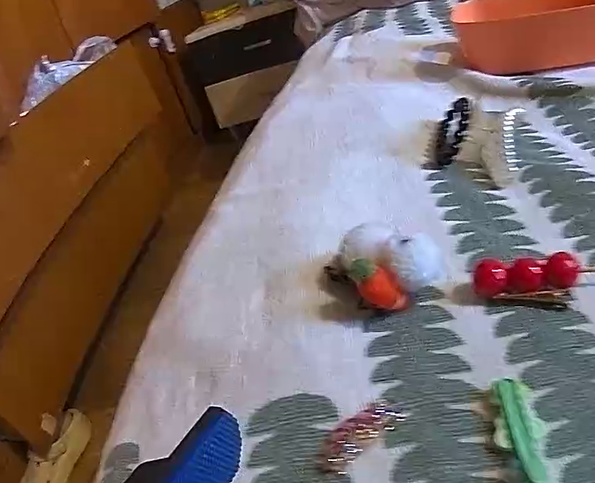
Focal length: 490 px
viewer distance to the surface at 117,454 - 25.8 cm
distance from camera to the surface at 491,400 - 18.2 cm
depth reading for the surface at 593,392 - 16.8 cm
